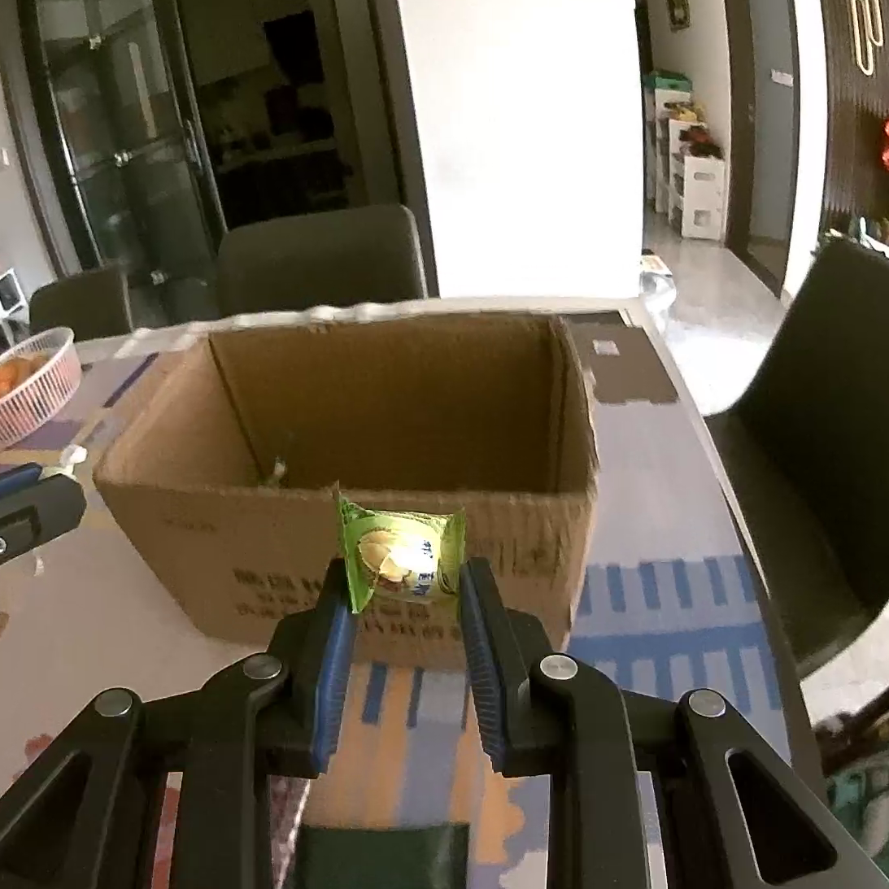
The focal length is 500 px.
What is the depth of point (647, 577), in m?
0.30
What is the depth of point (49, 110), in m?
1.25
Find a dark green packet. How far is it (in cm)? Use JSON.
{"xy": [381, 865], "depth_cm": 17.8}
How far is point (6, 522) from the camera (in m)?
0.10
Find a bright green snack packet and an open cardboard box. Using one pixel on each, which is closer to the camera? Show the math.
Bright green snack packet: at (401, 547), depth ≈ 10.4 cm
Open cardboard box: at (206, 528), depth ≈ 21.0 cm
Compare the depths: 10.4 < 21.0
Closer to the camera: bright green snack packet
